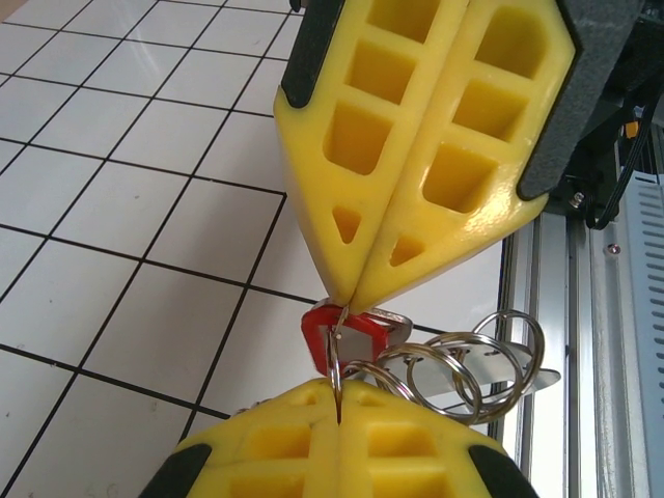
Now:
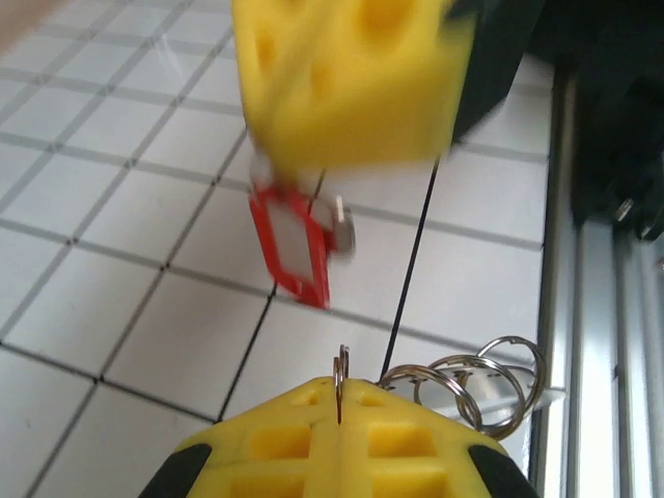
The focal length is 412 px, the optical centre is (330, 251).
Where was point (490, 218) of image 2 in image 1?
hidden
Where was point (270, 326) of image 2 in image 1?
[245, 314]
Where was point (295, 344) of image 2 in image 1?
[269, 331]
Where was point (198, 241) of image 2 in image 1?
[175, 234]
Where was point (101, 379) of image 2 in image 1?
[79, 369]
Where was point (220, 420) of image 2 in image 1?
[199, 407]
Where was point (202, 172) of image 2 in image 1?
[178, 168]
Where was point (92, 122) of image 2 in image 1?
[67, 119]
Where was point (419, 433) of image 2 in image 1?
on the gripper
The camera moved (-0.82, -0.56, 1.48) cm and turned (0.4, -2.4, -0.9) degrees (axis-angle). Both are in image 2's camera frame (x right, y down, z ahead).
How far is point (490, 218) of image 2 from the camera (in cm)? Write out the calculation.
Same point in image 1: hidden, so can't triangulate
Depth by eye ≈ 35.0 cm
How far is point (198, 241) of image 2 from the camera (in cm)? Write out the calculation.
Same point in image 1: (175, 234)
Lens distortion: small
Without the rotation = (175, 234) rotated by (-0.4, 2.4, 0.9) degrees = (195, 235)
Disparity in y = 235 - 241 = -6 px, too small to triangulate
Depth by eye ≈ 36.2 cm
